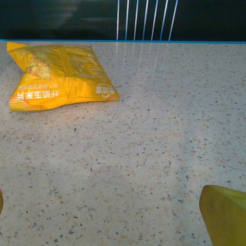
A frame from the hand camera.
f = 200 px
The axial distance from the jaws to the yellow snack packet located at (x=61, y=74) is 7 inches.
Pointing the fingers straight at the yellow snack packet located at (x=61, y=74) calls for a shift of 2 inches left and 1 inch up.
